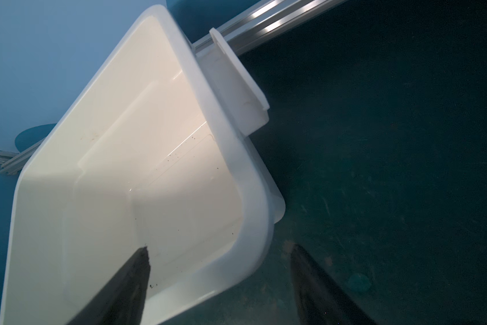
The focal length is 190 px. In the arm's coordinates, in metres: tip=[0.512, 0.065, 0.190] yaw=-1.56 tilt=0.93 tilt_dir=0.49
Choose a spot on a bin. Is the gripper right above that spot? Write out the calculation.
Bin: pixel (254, 197)
Where the gripper would land: (216, 254)
Error right in the image ≈ 0.022 m
Error up in the image ≈ 0.026 m
Image right, in the arm's axes = (cos(yaw), sin(yaw)) = (cos(-1.56), sin(-1.56)) = (0.011, -1.000)
Image up, in the arm's axes = (-sin(yaw), cos(yaw)) = (1.000, 0.011)
Move = error right * image right + error up * image up = 0.022 * (0.011, -1.000) + 0.026 * (1.000, 0.011) = (0.026, -0.022) m
Goal = tip + move = (0.512, 0.065) + (0.026, -0.022) = (0.538, 0.043) m
Distance to move = sqrt(0.026^2 + (-0.022)^2) = 0.034 m
Lined up (within 0.02 m)? 0.034 >= 0.02, so no
